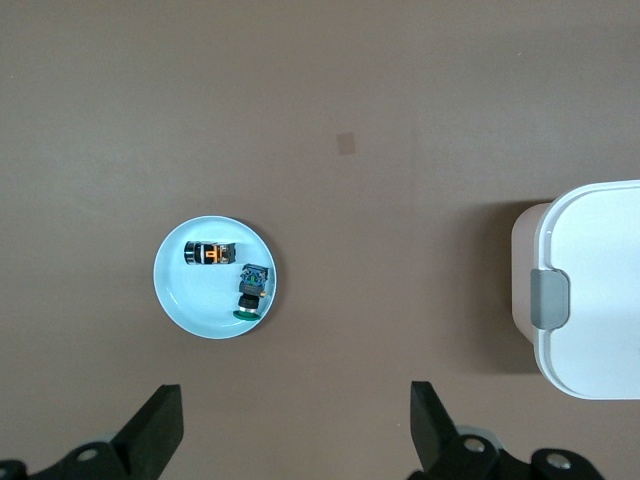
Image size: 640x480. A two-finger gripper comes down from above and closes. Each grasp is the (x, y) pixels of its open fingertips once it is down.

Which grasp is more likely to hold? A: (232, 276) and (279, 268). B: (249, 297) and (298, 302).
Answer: A

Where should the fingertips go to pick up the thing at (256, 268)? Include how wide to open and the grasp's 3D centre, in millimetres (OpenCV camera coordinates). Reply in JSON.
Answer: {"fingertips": [[232, 304], [250, 335]], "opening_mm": 54, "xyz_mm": [-124, 114, 585]}

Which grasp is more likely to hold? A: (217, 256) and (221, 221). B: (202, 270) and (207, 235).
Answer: B

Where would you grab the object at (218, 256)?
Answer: [[212, 235], [213, 268]]

